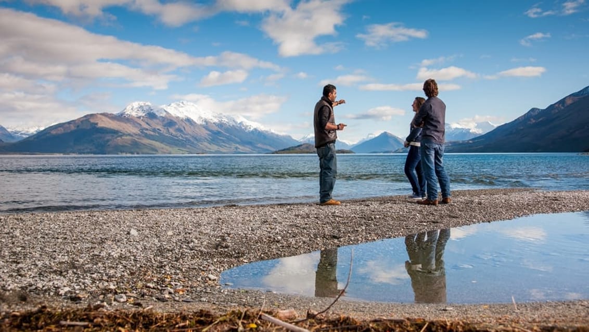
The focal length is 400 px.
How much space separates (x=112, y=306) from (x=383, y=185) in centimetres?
2547

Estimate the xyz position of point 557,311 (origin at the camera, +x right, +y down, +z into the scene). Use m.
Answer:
(2.95, 1.63, 4.51)

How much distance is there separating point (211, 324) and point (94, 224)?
26.4ft

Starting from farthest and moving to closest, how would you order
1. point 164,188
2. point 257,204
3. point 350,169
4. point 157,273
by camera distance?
point 350,169
point 164,188
point 257,204
point 157,273

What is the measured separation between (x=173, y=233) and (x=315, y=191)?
16214mm

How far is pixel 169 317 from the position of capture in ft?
12.2

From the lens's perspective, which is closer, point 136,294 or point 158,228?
point 136,294

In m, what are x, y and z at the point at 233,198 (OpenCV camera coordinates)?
(-3.25, 1.73, 21.52)

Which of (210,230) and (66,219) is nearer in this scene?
(210,230)

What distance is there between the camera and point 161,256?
735 cm

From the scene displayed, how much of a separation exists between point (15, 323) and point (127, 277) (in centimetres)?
272

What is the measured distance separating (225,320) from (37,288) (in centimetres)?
355

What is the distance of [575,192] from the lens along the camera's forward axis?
61.5ft

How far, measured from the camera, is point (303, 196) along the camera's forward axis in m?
21.5

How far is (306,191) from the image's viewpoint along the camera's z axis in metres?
25.1

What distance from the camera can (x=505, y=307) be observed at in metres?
4.81

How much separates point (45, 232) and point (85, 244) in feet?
6.93

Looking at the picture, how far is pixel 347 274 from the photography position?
666 centimetres

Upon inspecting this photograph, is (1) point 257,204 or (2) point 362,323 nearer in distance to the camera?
(2) point 362,323

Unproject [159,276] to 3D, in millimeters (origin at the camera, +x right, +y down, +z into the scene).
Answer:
(-2114, 1727, 6281)

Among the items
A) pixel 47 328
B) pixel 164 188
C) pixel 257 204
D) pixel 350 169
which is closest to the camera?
pixel 47 328

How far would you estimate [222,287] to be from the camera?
600cm

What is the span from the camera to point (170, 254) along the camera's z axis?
24.4 ft
